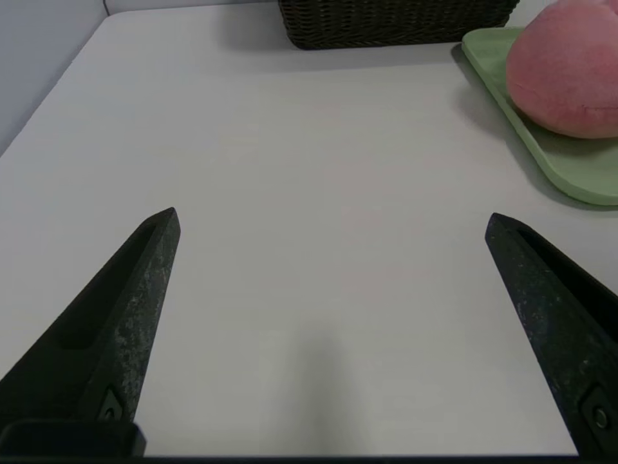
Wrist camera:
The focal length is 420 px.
Query: closer one? the spot at pixel (388, 333) / the spot at pixel (332, 204)
A: the spot at pixel (332, 204)
B: the spot at pixel (388, 333)
Result: B: the spot at pixel (388, 333)
Query: Calculate the distance from the spot at pixel (332, 204) to the spot at pixel (264, 183).
A: 5 cm
B: 3 cm
C: 2 cm
Result: A: 5 cm
Query: Who's closer to the camera, the spot at pixel (215, 49) or the spot at pixel (288, 206)?
A: the spot at pixel (215, 49)
B: the spot at pixel (288, 206)
Result: B: the spot at pixel (288, 206)
Query: From the viewpoint of this shot, is the spot at pixel (248, 307) under 9.2 cm away?
A: Yes
B: No
Result: B: No
Query: Which has more distance from the camera: the spot at pixel (402, 64) or the spot at pixel (264, 183)?
A: the spot at pixel (264, 183)
B: the spot at pixel (402, 64)
Result: B: the spot at pixel (402, 64)
Query: The spot at pixel (388, 333) from the spot at pixel (288, 206), distance?
A: 5 cm
B: 11 cm
C: 2 cm
Result: B: 11 cm
